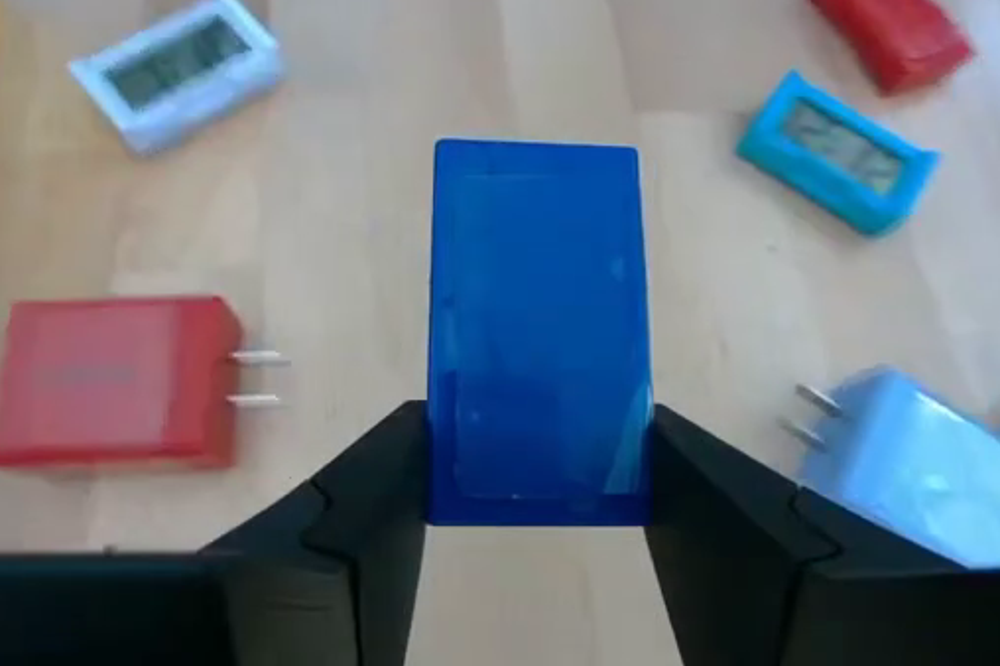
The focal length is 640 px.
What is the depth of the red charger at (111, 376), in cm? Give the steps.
Real span ~ 4.5 cm
Opposite edges: (111, 298), (111, 464)
Span in the image = 464 - 298 = 166 px
Distance from the camera = focal length * real span / span in the image = 640 * 4.5 / 166 = 17.3 cm
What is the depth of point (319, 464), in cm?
18.9
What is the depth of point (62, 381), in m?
0.17
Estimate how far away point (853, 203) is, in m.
0.23
